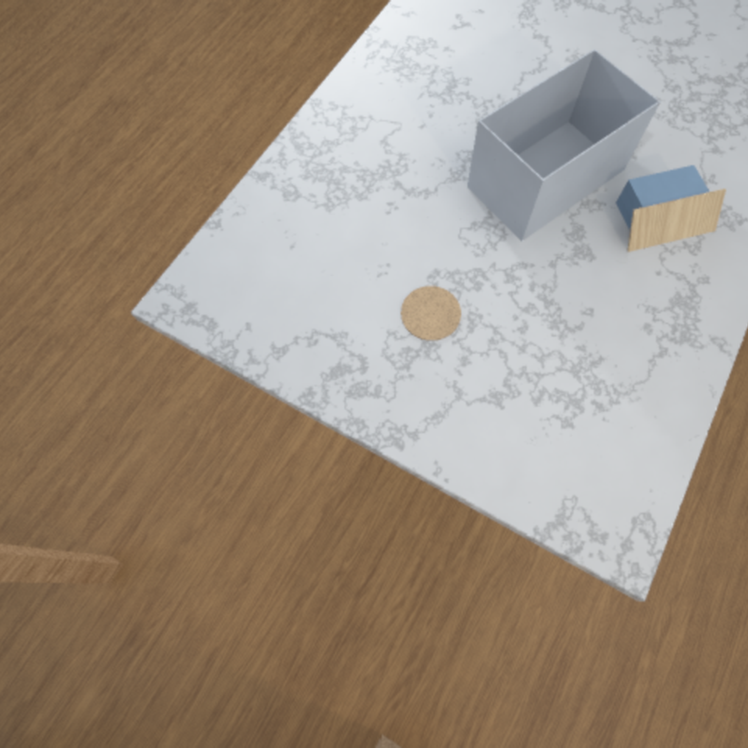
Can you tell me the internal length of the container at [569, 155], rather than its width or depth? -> About 25.7 centimetres.
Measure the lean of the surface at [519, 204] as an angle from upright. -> About 0°.
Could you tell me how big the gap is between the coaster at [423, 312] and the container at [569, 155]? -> About 16.9 centimetres.
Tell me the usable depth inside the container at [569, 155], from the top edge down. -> About 15.6 centimetres.
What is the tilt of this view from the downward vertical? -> About 21°.
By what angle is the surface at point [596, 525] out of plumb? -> About 90°.
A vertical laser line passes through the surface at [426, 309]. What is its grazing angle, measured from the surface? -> About 90°.
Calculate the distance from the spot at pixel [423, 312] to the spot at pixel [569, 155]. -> About 44.4 centimetres.
